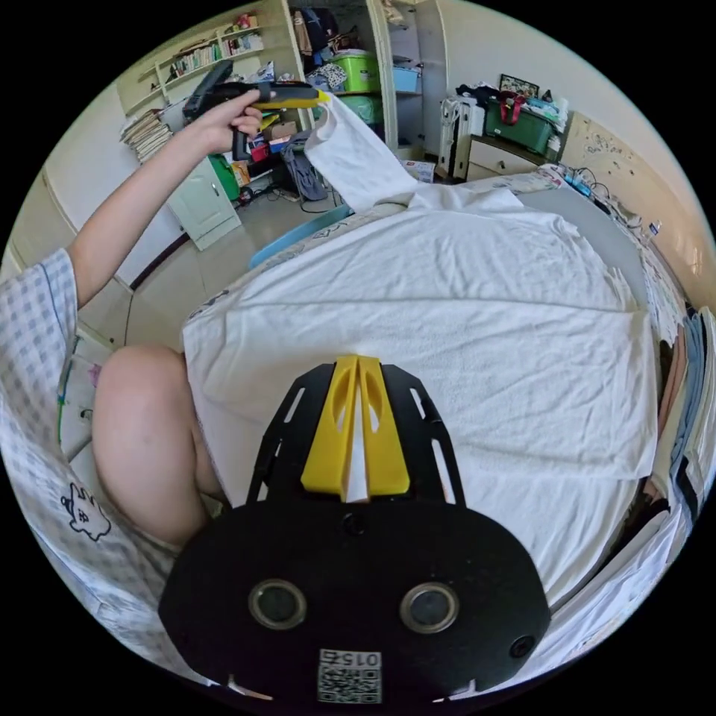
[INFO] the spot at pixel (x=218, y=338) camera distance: 9.5 inches
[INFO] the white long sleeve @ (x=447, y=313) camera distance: 8.9 inches
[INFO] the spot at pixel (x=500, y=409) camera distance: 7.0 inches
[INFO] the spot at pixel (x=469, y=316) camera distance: 8.7 inches
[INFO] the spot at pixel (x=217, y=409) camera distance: 8.1 inches
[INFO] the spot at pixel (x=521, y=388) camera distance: 7.2 inches
